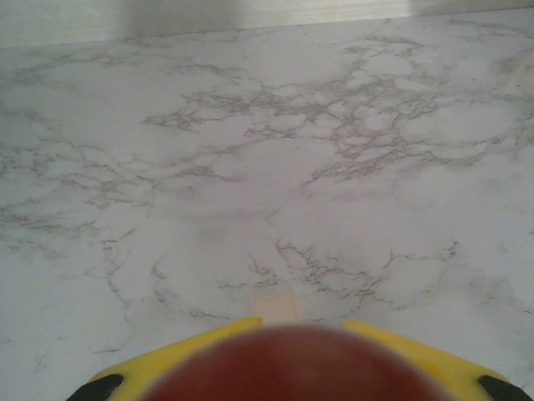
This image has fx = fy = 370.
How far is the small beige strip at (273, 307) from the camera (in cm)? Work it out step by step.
True size ≈ 3.3 cm
Endpoints: (253, 311), (297, 304)
Size in the image = √((297 - 253)² + (311 - 304)²) = 45 px
Depth = focal length × true size / size in the image = 370 × 3.3 / 45 = 27.1 cm
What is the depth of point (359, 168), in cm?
35.3
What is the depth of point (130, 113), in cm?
41.2
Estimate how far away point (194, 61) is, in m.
0.462
